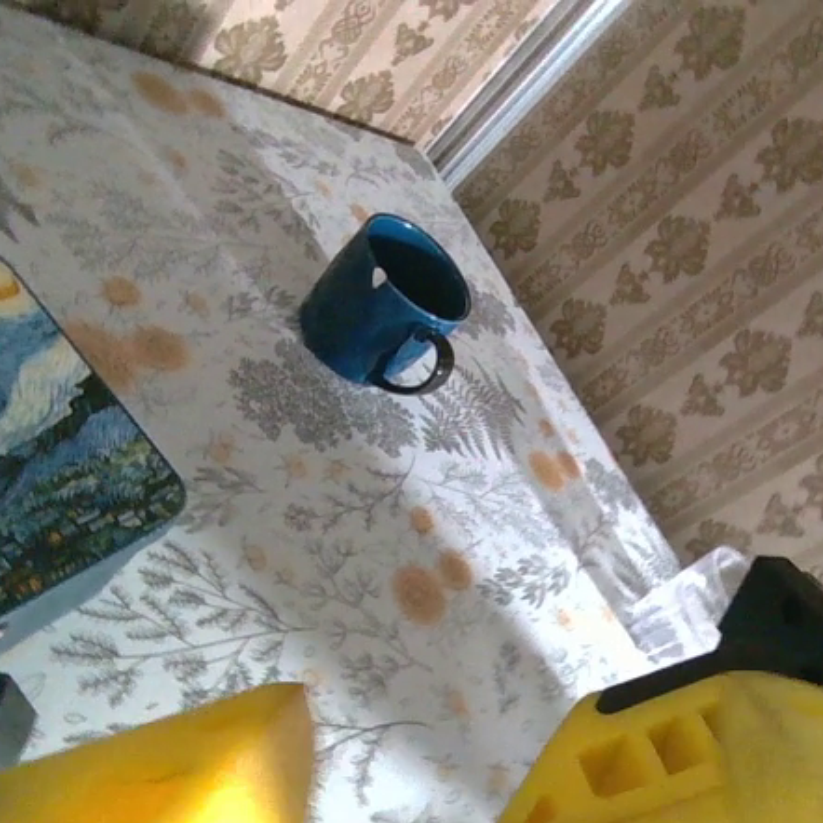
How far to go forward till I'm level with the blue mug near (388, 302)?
14.6 in
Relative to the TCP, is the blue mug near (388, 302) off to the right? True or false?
False
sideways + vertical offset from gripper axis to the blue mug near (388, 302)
2.9 in left, then 1.7 in down
